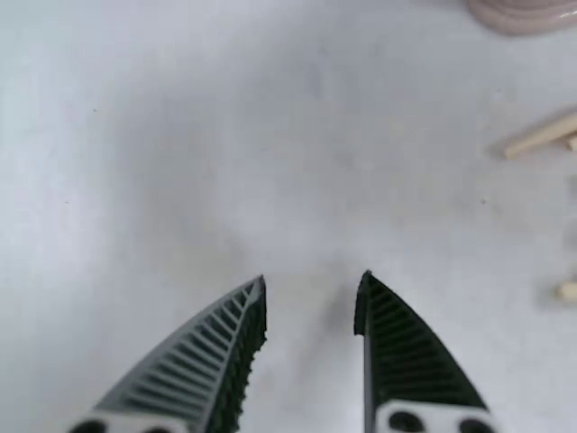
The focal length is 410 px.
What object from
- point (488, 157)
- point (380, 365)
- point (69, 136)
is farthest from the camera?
point (69, 136)

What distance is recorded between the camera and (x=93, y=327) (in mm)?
203

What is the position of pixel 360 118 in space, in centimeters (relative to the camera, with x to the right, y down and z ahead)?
(3.0, -4.0, 16.7)

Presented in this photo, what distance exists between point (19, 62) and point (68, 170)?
76 millimetres

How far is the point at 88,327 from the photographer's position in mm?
204

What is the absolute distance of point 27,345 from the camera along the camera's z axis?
0.705 ft

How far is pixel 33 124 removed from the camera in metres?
0.222

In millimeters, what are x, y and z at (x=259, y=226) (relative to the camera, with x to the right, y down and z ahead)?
(-13, 5, 180)

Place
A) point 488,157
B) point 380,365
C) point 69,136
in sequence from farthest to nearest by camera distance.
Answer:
point 69,136 > point 488,157 > point 380,365

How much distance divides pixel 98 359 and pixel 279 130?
0.141m

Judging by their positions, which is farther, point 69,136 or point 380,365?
point 69,136

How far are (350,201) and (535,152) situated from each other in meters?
0.069

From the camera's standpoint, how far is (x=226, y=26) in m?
0.191

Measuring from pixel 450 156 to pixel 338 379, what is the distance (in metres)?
0.098

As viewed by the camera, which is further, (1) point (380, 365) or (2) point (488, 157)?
(2) point (488, 157)

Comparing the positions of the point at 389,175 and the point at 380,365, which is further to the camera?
the point at 389,175

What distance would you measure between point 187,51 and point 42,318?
0.155 meters

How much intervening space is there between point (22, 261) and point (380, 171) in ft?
0.633

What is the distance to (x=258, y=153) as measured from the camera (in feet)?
0.591

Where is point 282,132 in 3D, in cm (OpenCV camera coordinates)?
(-0.2, -3.7, 17.8)

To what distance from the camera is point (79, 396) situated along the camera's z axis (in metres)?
0.201

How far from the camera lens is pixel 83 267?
208 millimetres

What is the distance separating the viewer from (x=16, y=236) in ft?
0.729
